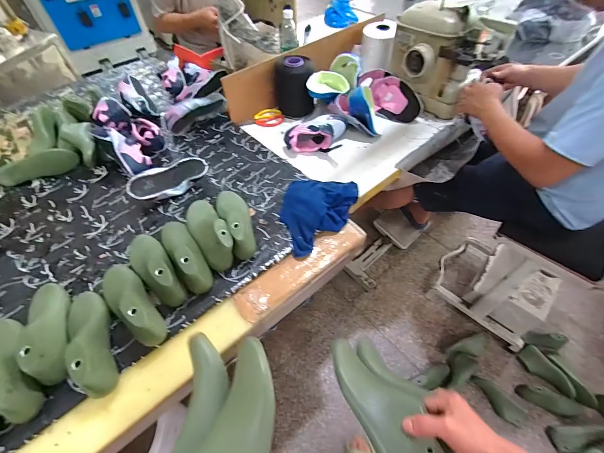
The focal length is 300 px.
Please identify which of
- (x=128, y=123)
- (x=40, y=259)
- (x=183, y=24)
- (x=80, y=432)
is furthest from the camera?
(x=183, y=24)

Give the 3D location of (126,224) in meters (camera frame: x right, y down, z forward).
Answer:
(-0.448, -0.006, 0.756)

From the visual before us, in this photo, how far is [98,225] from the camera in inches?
29.81

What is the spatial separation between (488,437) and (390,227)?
1.30 metres

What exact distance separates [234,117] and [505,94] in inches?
41.01

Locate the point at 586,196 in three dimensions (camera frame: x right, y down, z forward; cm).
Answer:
(77.8, -8.3, 81.2)

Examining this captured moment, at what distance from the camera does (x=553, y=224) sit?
930mm

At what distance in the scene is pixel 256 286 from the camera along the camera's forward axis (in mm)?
645

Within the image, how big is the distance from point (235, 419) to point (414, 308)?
3.999 ft

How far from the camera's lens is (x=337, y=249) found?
709mm

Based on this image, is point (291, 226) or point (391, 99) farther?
point (391, 99)

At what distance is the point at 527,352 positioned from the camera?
1257 mm

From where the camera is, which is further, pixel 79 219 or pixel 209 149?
pixel 209 149

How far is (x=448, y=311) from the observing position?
1356 mm

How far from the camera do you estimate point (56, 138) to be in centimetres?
97.2

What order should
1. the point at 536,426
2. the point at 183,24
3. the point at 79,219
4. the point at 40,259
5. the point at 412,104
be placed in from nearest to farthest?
the point at 40,259 < the point at 79,219 < the point at 412,104 < the point at 536,426 < the point at 183,24

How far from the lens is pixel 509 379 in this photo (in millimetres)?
1209

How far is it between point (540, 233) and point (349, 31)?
1.00 m

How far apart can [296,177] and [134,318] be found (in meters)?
0.52

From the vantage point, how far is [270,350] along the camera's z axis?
48.74 inches

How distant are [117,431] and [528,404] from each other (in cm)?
143.5

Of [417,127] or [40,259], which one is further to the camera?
[417,127]

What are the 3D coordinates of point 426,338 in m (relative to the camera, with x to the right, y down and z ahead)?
(0.553, 0.496, 1.313)
